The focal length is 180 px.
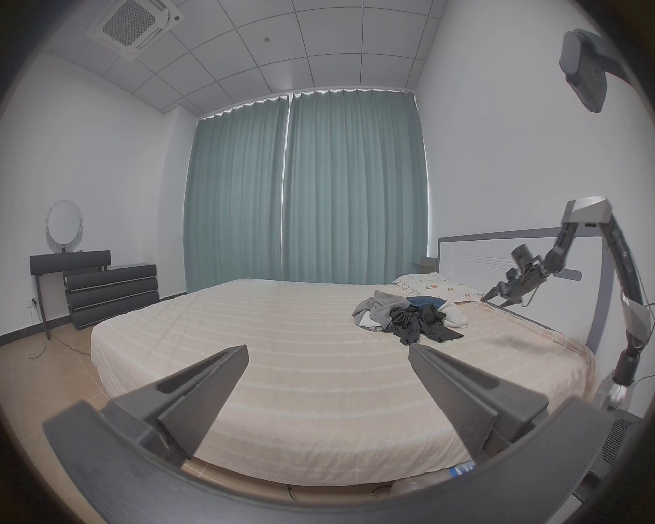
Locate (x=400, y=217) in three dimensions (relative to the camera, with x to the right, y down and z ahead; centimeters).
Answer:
(83.7, -50.9, 188.6)

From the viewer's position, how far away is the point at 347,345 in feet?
1.893

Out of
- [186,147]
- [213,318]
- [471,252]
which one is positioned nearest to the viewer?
[213,318]

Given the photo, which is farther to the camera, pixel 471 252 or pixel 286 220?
pixel 286 220

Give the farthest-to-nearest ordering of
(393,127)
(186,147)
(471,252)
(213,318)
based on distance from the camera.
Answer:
(186,147) → (393,127) → (471,252) → (213,318)

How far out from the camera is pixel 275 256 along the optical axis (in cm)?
206.0

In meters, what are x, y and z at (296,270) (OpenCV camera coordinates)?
(-0.362, 0.103, 2.054)

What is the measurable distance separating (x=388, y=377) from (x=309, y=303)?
0.696 metres

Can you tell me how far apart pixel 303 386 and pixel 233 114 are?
3.293 m

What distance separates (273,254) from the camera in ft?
6.763

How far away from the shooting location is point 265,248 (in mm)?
2063

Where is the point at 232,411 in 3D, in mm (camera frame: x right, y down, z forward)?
(-200, 317, 273)

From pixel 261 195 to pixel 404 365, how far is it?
86.48 inches

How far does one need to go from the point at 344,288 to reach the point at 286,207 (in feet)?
3.887

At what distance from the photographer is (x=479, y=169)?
90.0cm

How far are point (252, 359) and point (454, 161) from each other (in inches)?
75.11

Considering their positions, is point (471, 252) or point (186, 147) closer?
point (471, 252)

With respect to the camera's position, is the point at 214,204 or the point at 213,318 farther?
the point at 214,204

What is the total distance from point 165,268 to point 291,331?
8.022ft

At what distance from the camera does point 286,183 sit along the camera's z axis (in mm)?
1971

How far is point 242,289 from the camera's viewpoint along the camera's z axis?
129.9 centimetres

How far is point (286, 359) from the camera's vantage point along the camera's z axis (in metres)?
0.484

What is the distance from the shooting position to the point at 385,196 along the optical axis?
1.881 m
